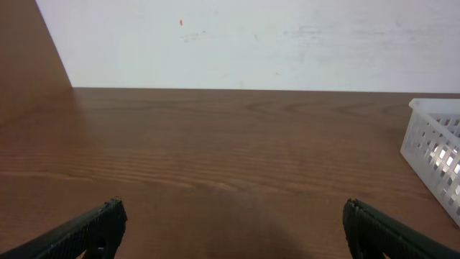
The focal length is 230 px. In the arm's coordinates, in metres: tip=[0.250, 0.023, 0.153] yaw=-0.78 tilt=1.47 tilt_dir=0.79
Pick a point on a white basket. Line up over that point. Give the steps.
White basket: at (430, 148)
Going straight down, the gripper lands: below the image
Error right in the image ≈ 0.258 m
Error up in the image ≈ 0.180 m
Image right, in the arm's axes = (cos(yaw), sin(yaw)) = (cos(-0.78), sin(-0.78)) = (0.711, -0.703)
Image up, in the arm's axes = (-sin(yaw), cos(yaw)) = (0.703, 0.711)
Move = error right × image right + error up × image up = 0.258 × (0.711, -0.703) + 0.180 × (0.703, 0.711) = (0.310, -0.053) m
Target = tip + move = (0.250, 0.023) + (0.310, -0.053) = (0.560, -0.030) m
Length of the move = √(0.310² + (-0.053)²) = 0.314 m
Lined up already (within 0.02 m)? 0.314 ≥ 0.02, so no
